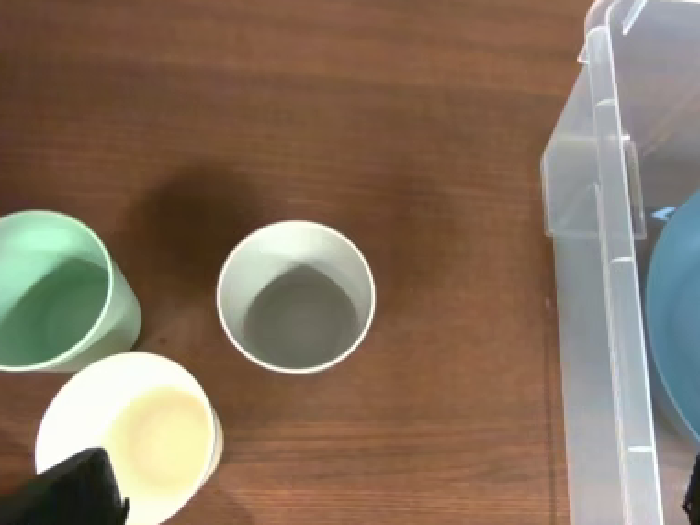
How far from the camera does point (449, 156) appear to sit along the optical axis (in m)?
0.418

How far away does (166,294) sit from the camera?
0.383 m

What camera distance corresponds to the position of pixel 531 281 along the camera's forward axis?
388 millimetres

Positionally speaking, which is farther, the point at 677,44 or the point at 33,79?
the point at 33,79

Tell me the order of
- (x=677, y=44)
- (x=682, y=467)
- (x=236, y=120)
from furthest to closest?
(x=236, y=120)
(x=682, y=467)
(x=677, y=44)

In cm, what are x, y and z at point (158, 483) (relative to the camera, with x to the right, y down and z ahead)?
(-10.4, 12.2, 33.8)

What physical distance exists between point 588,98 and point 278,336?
0.224 metres

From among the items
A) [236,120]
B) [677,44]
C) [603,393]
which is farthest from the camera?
[236,120]

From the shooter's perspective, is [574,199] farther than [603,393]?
Yes

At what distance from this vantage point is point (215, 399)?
0.363 meters

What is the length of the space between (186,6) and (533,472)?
40.5 centimetres

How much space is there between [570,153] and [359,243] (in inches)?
5.68

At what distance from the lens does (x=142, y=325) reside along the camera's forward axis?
37.7 cm

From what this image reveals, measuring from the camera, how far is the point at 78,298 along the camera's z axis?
14.76 inches

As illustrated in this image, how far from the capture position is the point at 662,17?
0.997 feet

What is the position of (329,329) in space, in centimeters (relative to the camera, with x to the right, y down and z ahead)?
(-1.1, 4.2, 37.3)

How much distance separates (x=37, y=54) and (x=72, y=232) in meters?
0.193

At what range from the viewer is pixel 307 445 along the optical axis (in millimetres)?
354

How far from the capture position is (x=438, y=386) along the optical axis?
366 millimetres

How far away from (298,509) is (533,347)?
17.3cm

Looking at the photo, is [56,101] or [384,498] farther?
[56,101]

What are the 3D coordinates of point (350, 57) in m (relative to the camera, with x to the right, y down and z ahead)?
(0.001, -0.151, 0.442)

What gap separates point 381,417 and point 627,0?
10.55 inches
